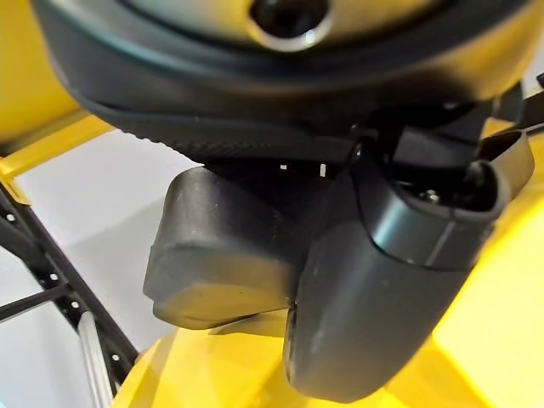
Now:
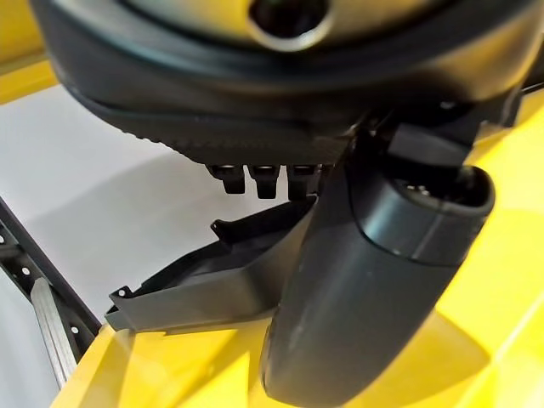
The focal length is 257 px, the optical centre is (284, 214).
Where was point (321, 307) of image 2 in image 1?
moved
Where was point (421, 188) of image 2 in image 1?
on the gripper
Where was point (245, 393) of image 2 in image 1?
out of view
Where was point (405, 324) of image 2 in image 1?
on the gripper
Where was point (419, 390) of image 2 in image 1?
out of view
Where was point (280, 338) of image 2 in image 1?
on the gripper
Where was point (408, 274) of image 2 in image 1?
on the gripper
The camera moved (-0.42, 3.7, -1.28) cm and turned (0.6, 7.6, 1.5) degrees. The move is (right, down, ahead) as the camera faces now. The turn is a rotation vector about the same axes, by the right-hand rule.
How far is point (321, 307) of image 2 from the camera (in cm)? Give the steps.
Match in image 1: it moved, so can't triangulate
Depth ≈ 6.6 cm
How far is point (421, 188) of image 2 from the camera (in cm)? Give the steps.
Match in image 1: it moves with the camera, so can't triangulate
Depth ≈ 5.3 cm
